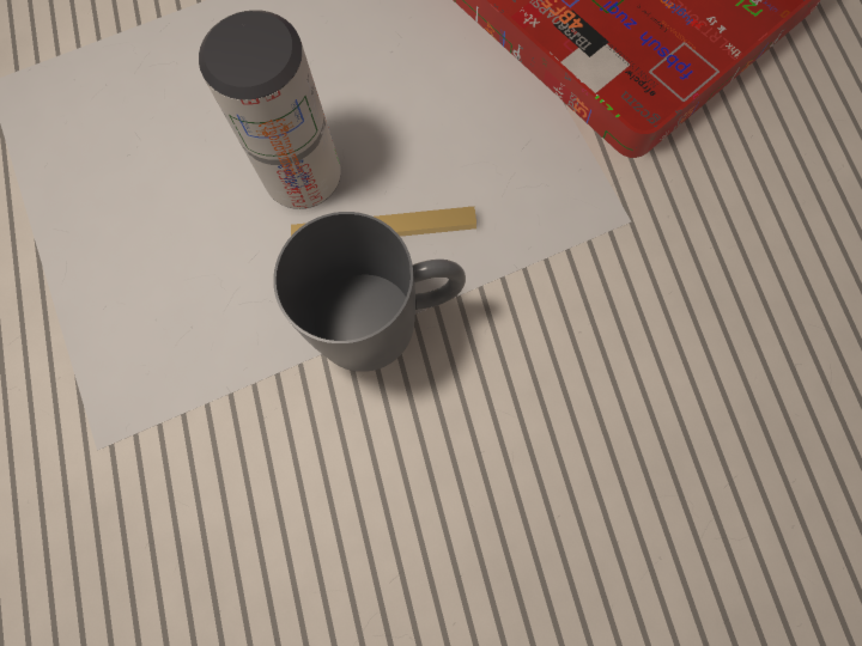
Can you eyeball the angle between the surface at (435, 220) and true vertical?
89°
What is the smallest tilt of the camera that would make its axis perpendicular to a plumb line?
74°
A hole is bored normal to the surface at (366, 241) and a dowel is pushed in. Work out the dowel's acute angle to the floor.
2°
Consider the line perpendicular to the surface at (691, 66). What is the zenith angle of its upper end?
0°
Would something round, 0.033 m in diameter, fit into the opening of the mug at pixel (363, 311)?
yes
